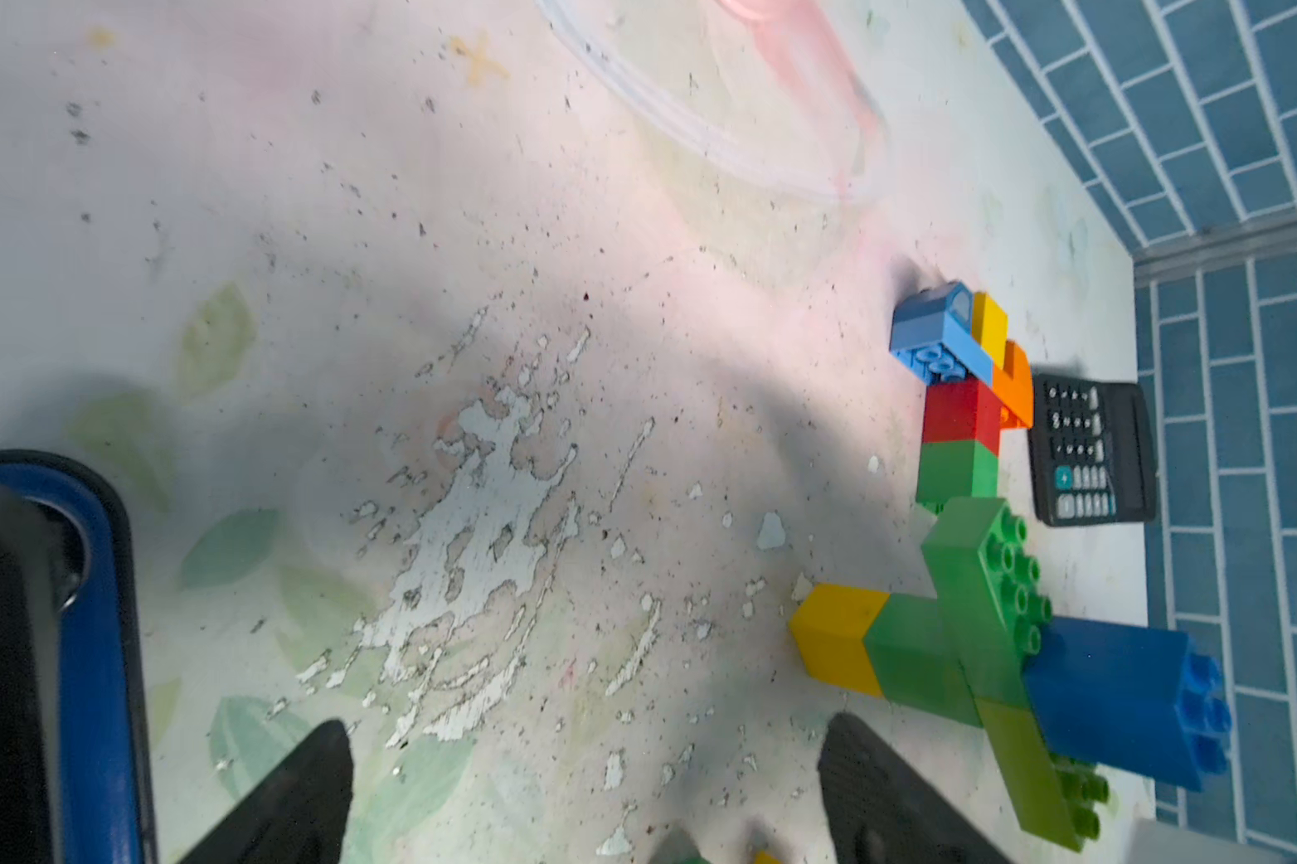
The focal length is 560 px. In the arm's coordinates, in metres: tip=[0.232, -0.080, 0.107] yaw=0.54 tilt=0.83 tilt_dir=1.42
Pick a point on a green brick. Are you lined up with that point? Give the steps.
Green brick: pixel (956, 464)
Spot straight below the gripper: (408, 619)
Offset right in the picture ≈ 0.320 m
Offset up in the picture ≈ 0.051 m
Picture right, in the arm's axes = (cos(yaw), sin(yaw)) = (cos(0.54), sin(0.54)) = (0.858, 0.514)
Picture up, in the arm's axes = (-sin(yaw), cos(yaw)) = (-0.514, 0.858)
Move = offset right * picture right + offset up * picture up = 0.320 * (0.858, 0.514) + 0.051 * (-0.514, 0.858) = (0.248, 0.208) m
New position = tip + move = (0.232, -0.080) + (0.248, 0.208) = (0.480, 0.128) m
Distance to move = sqrt(0.248^2 + 0.208^2) = 0.324 m
Lined up (within 0.02 m)? 0.324 >= 0.02, so no
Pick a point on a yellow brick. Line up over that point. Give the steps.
Yellow brick: pixel (829, 627)
Spot straight below the gripper: (408, 619)
Offset right in the picture ≈ 0.186 m
Offset up in the picture ≈ -0.022 m
Picture right, in the arm's axes = (cos(yaw), sin(yaw)) = (cos(0.54), sin(0.54)) = (0.858, 0.514)
Picture up, in the arm's axes = (-sin(yaw), cos(yaw)) = (-0.514, 0.858)
Move = offset right * picture right + offset up * picture up = 0.186 * (0.858, 0.514) + (-0.022) * (-0.514, 0.858) = (0.171, 0.077) m
New position = tip + move = (0.232, -0.080) + (0.171, 0.077) = (0.403, -0.003) m
Distance to move = sqrt(0.171^2 + 0.077^2) = 0.188 m
Lined up to begin with (within 0.02 m)? 0.188 >= 0.02, so no
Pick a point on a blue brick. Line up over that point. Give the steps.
Blue brick: pixel (1128, 696)
Spot straight below the gripper: (408, 619)
Offset right in the picture ≈ 0.184 m
Offset up in the picture ≈ -0.022 m
Picture right, in the arm's axes = (cos(yaw), sin(yaw)) = (cos(0.54), sin(0.54)) = (0.858, 0.514)
Picture up, in the arm's axes = (-sin(yaw), cos(yaw)) = (-0.514, 0.858)
Move = offset right * picture right + offset up * picture up = 0.184 * (0.858, 0.514) + (-0.022) * (-0.514, 0.858) = (0.169, 0.076) m
New position = tip + move = (0.232, -0.080) + (0.169, 0.076) = (0.401, -0.004) m
Distance to move = sqrt(0.169^2 + 0.076^2) = 0.185 m
Lined up to begin with (within 0.02 m)? 0.185 >= 0.02, so no
